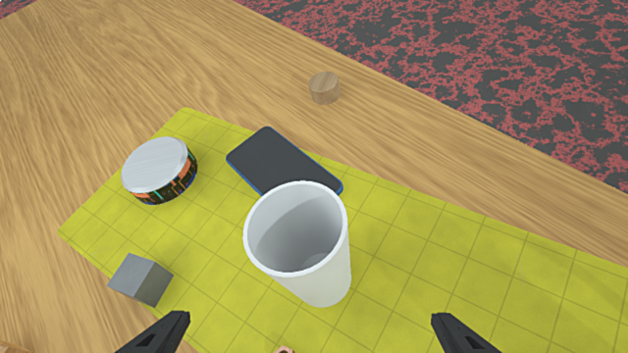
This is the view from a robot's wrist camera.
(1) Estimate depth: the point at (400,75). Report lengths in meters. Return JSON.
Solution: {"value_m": 1.584}
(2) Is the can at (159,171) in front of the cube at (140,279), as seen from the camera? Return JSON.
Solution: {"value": false}
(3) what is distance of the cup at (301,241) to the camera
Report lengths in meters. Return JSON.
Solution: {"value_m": 0.326}
